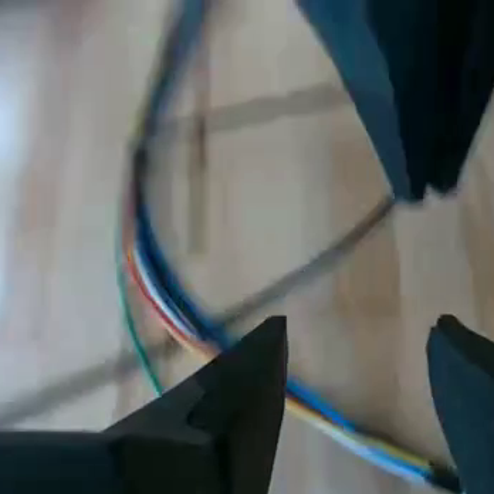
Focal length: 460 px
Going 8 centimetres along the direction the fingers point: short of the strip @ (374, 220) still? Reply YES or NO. YES
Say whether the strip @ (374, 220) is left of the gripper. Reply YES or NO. NO
